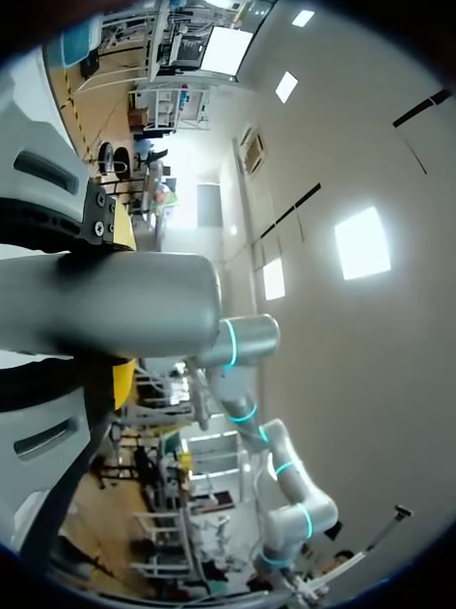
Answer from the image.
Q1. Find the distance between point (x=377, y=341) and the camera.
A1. From the lens, point (x=377, y=341) is about 149 cm away.

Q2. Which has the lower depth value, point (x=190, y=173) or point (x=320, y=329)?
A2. Between point (x=190, y=173) and point (x=320, y=329), the one more in the foreground is point (x=320, y=329).

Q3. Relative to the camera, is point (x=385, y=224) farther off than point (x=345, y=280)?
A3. No.

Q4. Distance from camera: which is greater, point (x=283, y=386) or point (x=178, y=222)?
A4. Of the two, point (x=283, y=386) and point (x=178, y=222), the farther is point (x=178, y=222).

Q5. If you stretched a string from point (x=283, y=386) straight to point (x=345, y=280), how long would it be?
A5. The direct distance between point (x=283, y=386) and point (x=345, y=280) works out to 210 cm.

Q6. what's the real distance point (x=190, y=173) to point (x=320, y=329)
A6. In the real scene, point (x=190, y=173) and point (x=320, y=329) are separated by 551 cm, point to point.

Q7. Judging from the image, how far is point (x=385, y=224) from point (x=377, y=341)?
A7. The straight-line distance between point (x=385, y=224) and point (x=377, y=341) is 104 cm.

